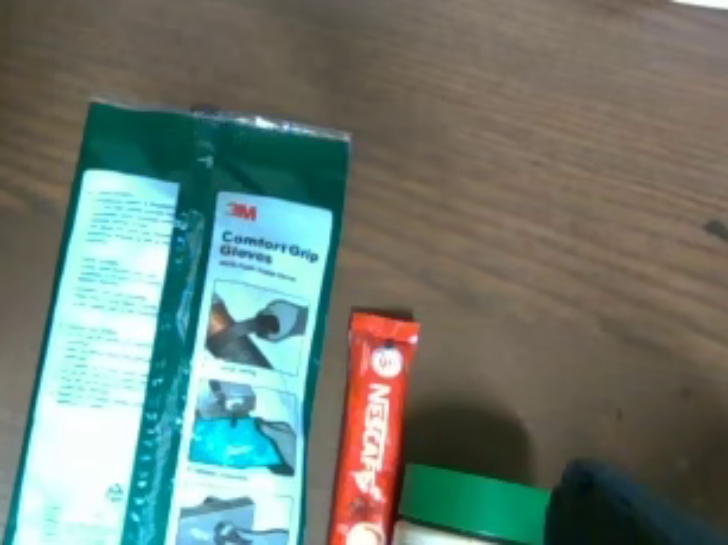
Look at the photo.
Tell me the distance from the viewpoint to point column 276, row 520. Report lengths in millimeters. 355 mm.
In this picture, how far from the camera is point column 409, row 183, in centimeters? 41.9 cm.
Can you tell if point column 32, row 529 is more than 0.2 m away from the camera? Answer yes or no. Yes.
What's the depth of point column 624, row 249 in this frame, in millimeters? 440 mm.
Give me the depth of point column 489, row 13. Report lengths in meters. 0.453 m.
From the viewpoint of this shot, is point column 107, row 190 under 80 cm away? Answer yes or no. Yes.
